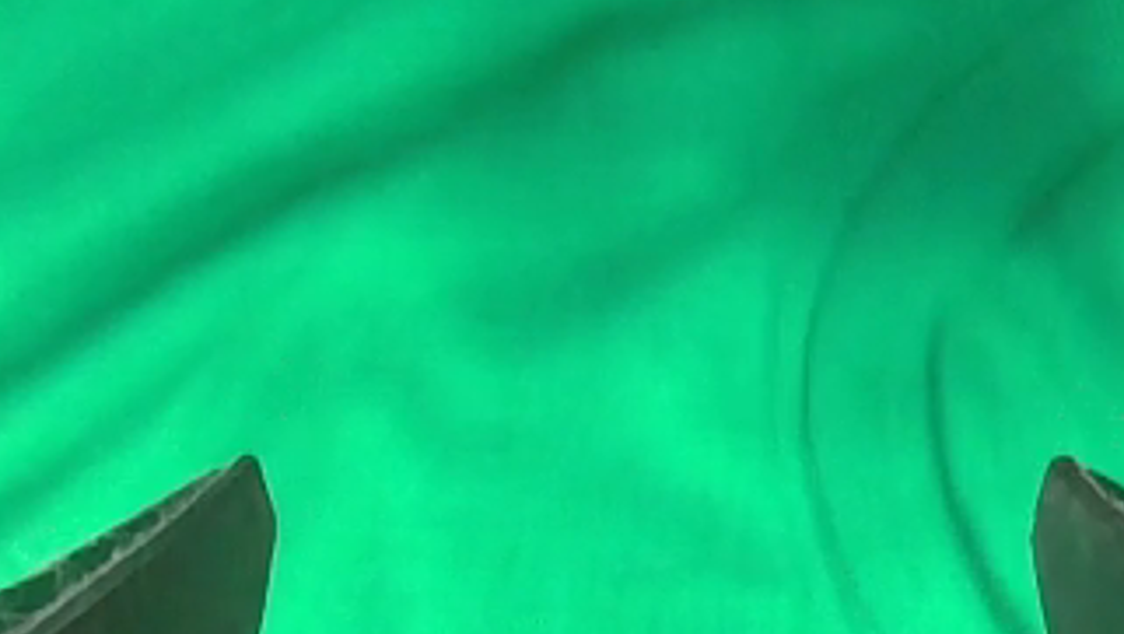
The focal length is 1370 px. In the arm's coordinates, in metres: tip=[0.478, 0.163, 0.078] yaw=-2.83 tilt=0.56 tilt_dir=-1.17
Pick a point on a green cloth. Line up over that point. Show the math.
Green cloth: at (653, 26)
Spot straight below the gripper: (673, 335)
Offset right in the picture: about -0.002 m
Offset up in the picture: about 0.046 m
Picture right, in the arm's axes = (cos(yaw), sin(yaw)) = (cos(-2.83), sin(-2.83)) = (-0.952, -0.307)
Picture up, in the arm's axes = (-sin(yaw), cos(yaw)) = (0.307, -0.952)
Move = offset right * picture right + offset up * picture up = -0.002 * (-0.952, -0.307) + 0.046 * (0.307, -0.952) = (0.016, -0.043) m
Goal = tip + move = (0.478, 0.163) + (0.016, -0.043) = (0.494, 0.120) m
Distance to move = sqrt(0.016^2 + (-0.043)^2) = 0.046 m
Lined up before moving (within 0.02 m)? 0.046 >= 0.02, so no
